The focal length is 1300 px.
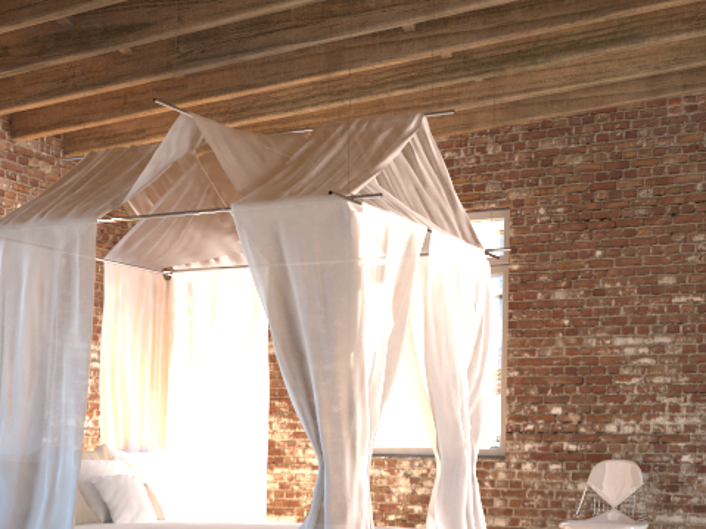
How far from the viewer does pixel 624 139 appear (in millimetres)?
9205

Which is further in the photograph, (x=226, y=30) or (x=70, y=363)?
(x=226, y=30)

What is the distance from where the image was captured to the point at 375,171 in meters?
6.37

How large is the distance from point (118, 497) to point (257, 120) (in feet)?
9.88

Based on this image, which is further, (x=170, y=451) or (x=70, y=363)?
(x=170, y=451)

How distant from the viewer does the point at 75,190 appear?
724 cm

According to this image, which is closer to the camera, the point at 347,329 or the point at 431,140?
the point at 347,329

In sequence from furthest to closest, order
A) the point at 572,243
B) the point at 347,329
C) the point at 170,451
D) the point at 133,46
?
the point at 572,243 → the point at 170,451 → the point at 133,46 → the point at 347,329

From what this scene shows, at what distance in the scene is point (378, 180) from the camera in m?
7.37

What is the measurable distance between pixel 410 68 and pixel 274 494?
3.46 meters

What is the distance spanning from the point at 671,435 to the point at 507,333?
1353 mm

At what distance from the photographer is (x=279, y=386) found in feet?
33.2

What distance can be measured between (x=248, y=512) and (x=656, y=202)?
11.3 ft

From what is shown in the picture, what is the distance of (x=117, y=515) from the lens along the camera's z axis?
23.6 feet

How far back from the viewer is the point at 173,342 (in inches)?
339

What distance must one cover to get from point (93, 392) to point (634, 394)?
4022mm

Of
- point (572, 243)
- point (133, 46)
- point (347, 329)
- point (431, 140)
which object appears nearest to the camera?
point (347, 329)

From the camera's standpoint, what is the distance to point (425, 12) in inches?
287

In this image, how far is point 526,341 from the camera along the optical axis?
366 inches

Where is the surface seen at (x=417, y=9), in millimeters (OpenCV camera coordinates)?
(332, -1357, 7313)

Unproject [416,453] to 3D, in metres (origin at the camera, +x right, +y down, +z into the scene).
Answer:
(0.48, 1.40, 9.62)

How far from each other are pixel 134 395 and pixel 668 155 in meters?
3.90

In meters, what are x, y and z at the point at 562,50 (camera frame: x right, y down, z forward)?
(1.24, -1.26, 8.17)
